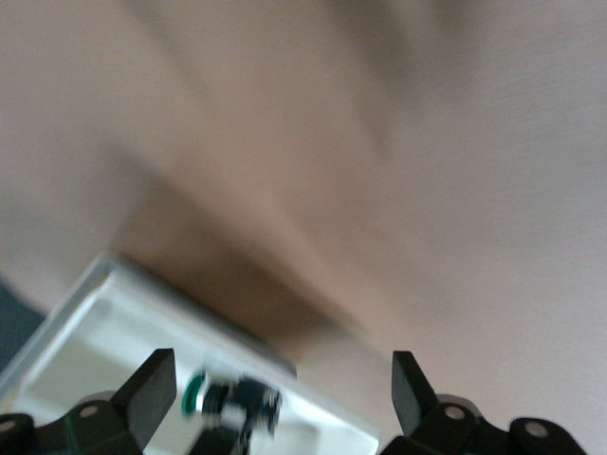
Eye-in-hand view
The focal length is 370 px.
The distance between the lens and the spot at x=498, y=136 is 16.9 cm.
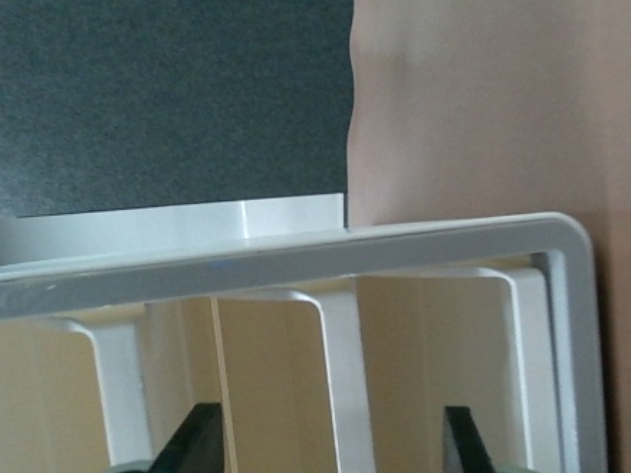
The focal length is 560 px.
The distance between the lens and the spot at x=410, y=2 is 36.3 cm.
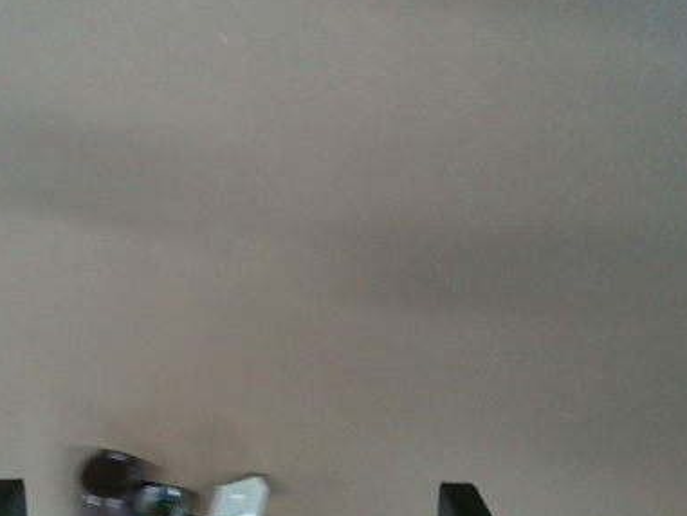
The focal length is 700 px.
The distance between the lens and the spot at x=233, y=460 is 33.7 cm.
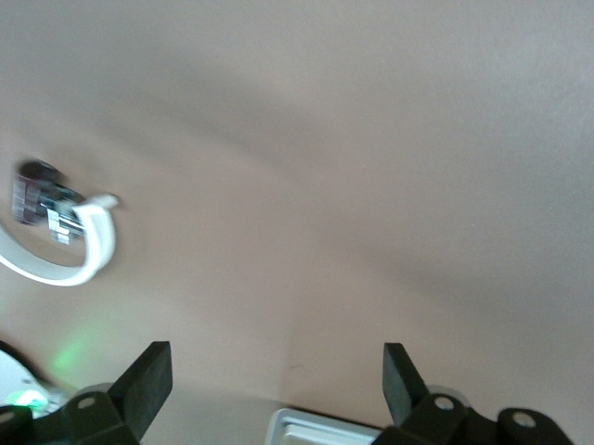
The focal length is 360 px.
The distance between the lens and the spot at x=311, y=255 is 33.1 cm.
